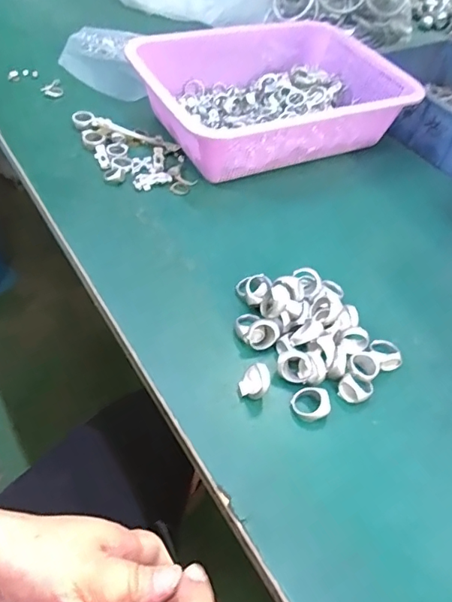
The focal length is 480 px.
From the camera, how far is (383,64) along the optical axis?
1.979 feet

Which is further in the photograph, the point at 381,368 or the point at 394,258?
the point at 394,258

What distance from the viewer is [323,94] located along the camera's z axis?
0.573m

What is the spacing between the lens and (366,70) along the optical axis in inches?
24.16

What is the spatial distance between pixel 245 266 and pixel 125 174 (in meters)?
0.177

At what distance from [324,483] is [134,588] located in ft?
0.476

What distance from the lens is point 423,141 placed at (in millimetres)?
602

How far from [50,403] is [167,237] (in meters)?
0.813

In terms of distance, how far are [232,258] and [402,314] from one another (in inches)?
6.45

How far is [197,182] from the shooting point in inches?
20.92

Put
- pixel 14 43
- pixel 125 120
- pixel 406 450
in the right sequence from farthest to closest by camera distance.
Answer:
pixel 14 43
pixel 125 120
pixel 406 450

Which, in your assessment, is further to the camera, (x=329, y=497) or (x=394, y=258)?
(x=394, y=258)

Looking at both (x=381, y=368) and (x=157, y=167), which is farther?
(x=157, y=167)

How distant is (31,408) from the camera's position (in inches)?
44.51

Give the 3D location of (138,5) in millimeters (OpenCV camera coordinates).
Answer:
(-147, -497, 812)

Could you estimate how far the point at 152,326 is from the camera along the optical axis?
16.62 inches

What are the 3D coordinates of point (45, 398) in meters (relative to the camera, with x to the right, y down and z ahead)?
(-0.426, 0.229, 1.139)

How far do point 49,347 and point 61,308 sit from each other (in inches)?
4.20

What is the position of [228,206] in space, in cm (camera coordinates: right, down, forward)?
(0.3, -10.0, 51.0)

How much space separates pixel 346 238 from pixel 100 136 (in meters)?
0.300

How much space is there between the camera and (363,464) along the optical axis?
34.2cm

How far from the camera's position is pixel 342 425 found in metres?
0.359

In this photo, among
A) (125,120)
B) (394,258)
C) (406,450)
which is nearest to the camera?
(406,450)
